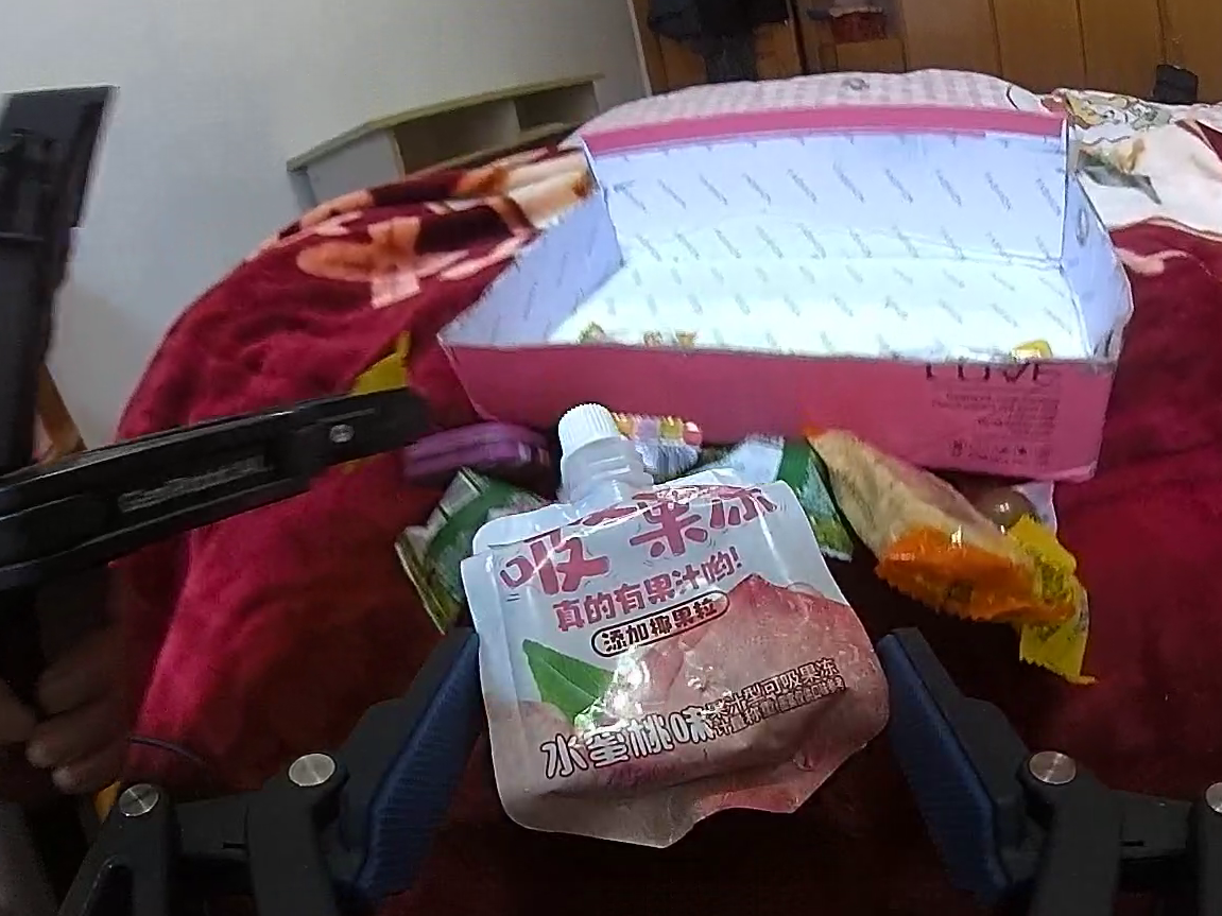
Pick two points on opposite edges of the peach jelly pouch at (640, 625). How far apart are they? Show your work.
Real size ~ 6.6 cm
Opposite edges: (479, 651), (842, 593)
Size in pixels = sqrt((842 - 479)**2 + (651 - 593)**2) = 368 px
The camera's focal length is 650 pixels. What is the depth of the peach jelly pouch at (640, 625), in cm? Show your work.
Distance from the camera = focal length * real size / size in pixels = 650 * 6.6 / 368 = 11.7 cm
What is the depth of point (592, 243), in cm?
38.0
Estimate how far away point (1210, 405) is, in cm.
18.5
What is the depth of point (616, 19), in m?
2.862
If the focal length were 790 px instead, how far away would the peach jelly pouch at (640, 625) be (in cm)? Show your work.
Distance from the camera = focal length * real size / size in pixels = 790 * 6.6 / 368 = 14.2 cm
